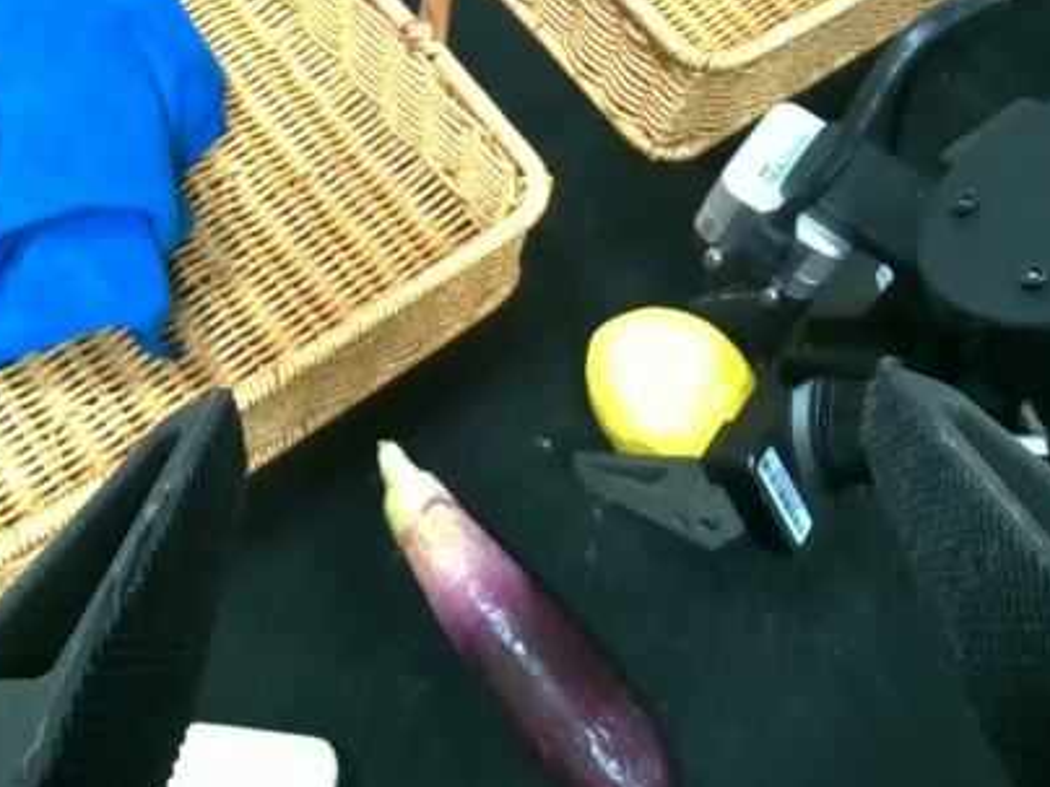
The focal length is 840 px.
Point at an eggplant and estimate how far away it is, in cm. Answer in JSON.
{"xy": [544, 671], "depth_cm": 29.9}
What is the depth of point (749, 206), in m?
0.234
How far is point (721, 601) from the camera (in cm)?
35.4
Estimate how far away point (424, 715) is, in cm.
32.3
